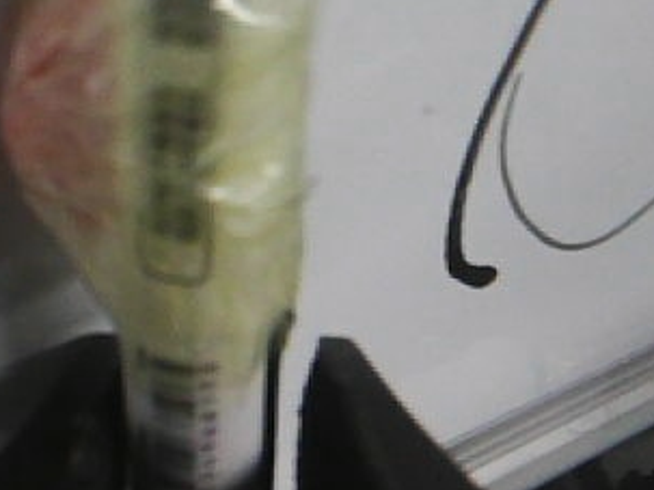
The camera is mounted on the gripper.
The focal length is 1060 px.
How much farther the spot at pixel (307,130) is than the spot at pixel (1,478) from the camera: 4.4 cm.
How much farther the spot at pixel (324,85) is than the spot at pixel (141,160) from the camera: 3.4 cm.
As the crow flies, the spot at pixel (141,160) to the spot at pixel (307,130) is 4.0 cm.
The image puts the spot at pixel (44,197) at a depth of 10.0 cm.
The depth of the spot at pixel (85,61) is 9.1 cm.
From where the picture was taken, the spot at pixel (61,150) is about 9.6 cm away.
